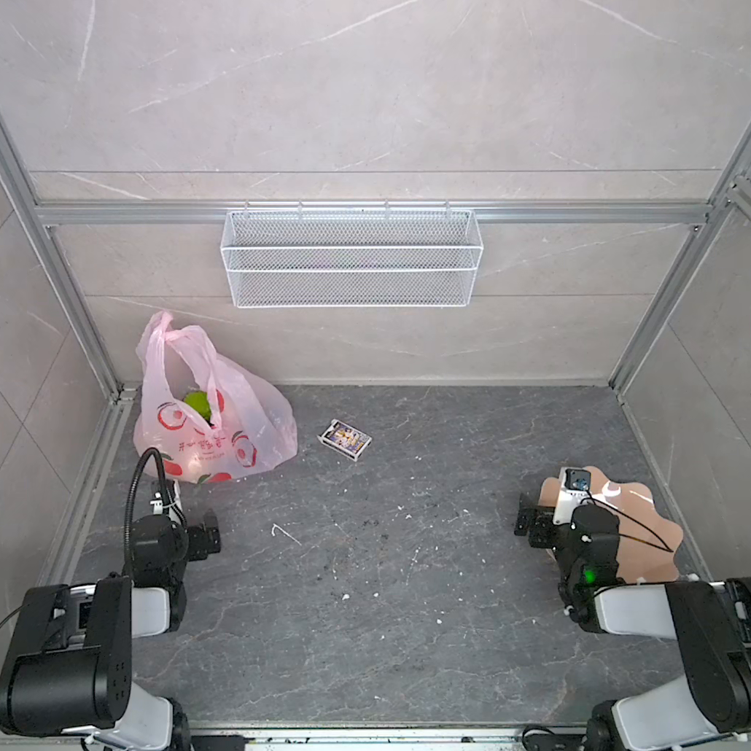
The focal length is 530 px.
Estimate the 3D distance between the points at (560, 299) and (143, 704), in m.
1.022
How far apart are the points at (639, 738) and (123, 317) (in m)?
1.130
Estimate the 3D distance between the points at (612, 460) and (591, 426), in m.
0.096
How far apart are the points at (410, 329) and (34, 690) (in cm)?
93.1
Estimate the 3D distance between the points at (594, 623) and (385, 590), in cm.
34.3
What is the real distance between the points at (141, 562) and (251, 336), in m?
0.589
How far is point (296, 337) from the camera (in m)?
1.171
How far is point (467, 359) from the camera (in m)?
1.210
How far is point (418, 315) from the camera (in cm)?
112.1
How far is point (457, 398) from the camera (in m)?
1.210
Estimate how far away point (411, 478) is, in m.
1.068
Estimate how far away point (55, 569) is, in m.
0.991
